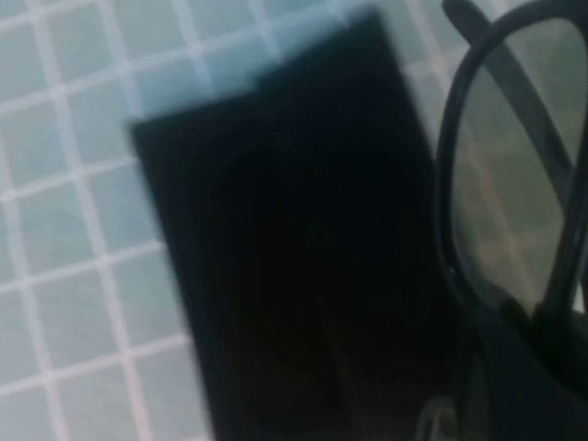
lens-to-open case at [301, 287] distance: 0.304 metres.
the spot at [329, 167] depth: 0.321 metres.
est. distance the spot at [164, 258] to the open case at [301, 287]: 0.071 metres.
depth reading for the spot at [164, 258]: 0.310 metres.
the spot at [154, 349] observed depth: 0.299 metres.
